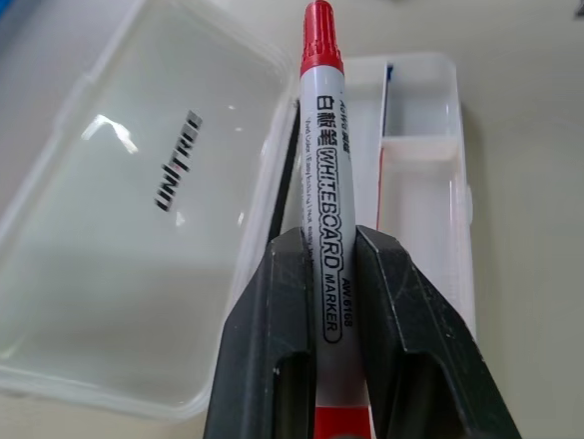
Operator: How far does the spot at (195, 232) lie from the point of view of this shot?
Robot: About 0.166 m
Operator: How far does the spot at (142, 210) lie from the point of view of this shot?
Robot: About 0.155 m
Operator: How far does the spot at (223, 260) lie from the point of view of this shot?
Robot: About 0.170 m
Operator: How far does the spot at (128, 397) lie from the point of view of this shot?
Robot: About 0.130 m
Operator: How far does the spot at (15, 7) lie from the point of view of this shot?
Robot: About 0.394 m
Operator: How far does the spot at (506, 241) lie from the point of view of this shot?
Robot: About 0.168 m
